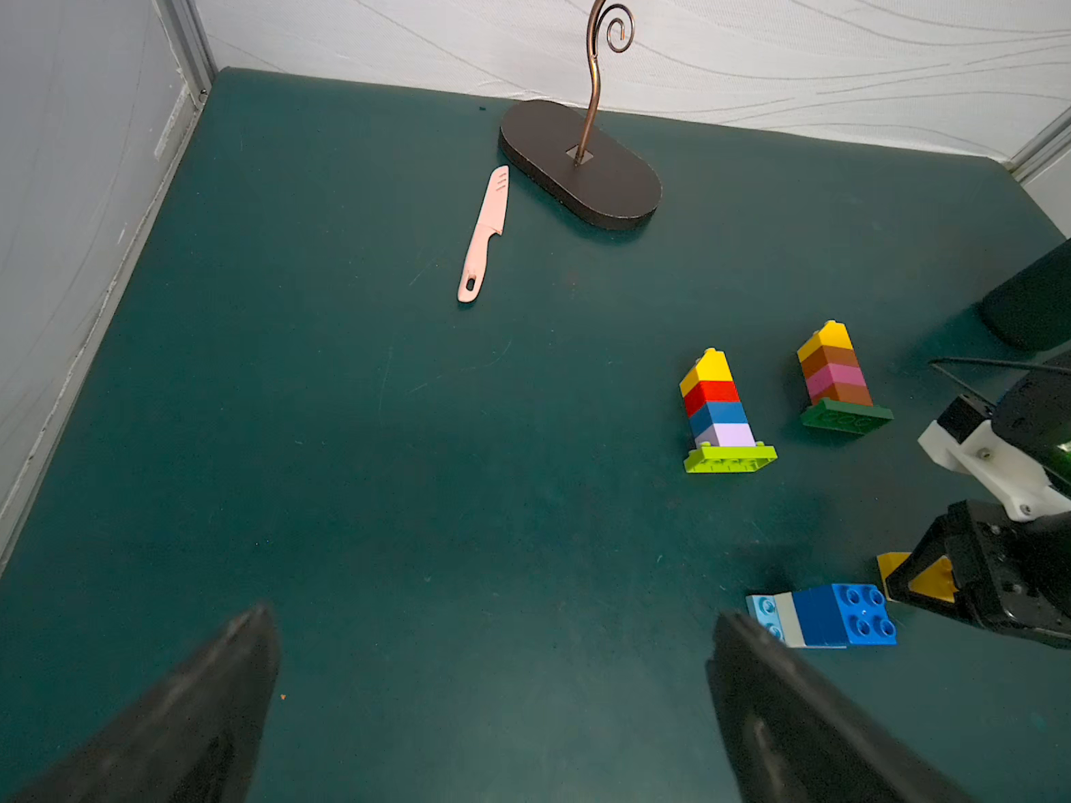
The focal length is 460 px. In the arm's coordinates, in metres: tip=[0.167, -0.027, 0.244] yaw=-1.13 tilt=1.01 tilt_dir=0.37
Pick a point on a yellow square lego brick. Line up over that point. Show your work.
Yellow square lego brick: at (709, 369)
Going straight down, the gripper lands at: (450, 662)
Offset right in the picture ≈ 0.214 m
Offset up in the picture ≈ 0.207 m
Picture right, in the arm's axes = (cos(yaw), sin(yaw)) = (cos(-1.13), sin(-1.13)) = (0.427, -0.904)
Picture up, in the arm's axes = (-sin(yaw), cos(yaw)) = (0.904, 0.427)
Move = offset right × picture right + offset up × picture up = 0.214 × (0.427, -0.904) + 0.207 × (0.904, 0.427) = (0.279, -0.105) m
Goal = tip + move = (0.167, -0.027) + (0.279, -0.105) = (0.446, -0.132) m
Length of the move = √(0.279² + (-0.105)²) = 0.298 m
Lined up to begin with (within 0.02 m)? 0.298 ≥ 0.02, so no
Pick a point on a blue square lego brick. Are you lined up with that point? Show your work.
Blue square lego brick: at (840, 611)
Going straight down, the gripper lands at: (450, 662)
Offset right in the picture ≈ 0.241 m
Offset up in the picture ≈ 0.025 m
Picture right, in the arm's axes = (cos(yaw), sin(yaw)) = (cos(-1.13), sin(-1.13)) = (0.427, -0.904)
Picture up, in the arm's axes = (-sin(yaw), cos(yaw)) = (0.904, 0.427)
Move = offset right × picture right + offset up × picture up = 0.241 × (0.427, -0.904) + 0.025 × (0.904, 0.427) = (0.126, -0.207) m
Goal = tip + move = (0.167, -0.027) + (0.126, -0.207) = (0.293, -0.234) m
Length of the move = √(0.126² + (-0.207)²) = 0.242 m
Lined up (within 0.02 m)? 0.242 ≥ 0.02, so no
